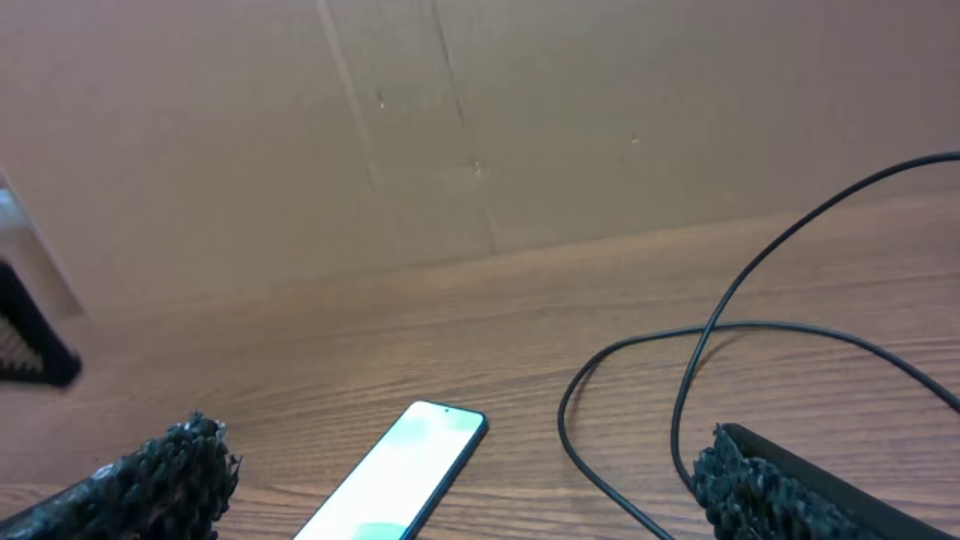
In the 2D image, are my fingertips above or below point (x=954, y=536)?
above

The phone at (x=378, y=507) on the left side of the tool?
yes

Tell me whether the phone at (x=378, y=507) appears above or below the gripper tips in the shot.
below

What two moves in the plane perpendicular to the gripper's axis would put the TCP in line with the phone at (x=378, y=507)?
2.5 inches left and 8.0 inches down

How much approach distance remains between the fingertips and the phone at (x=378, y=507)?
~5.9 inches

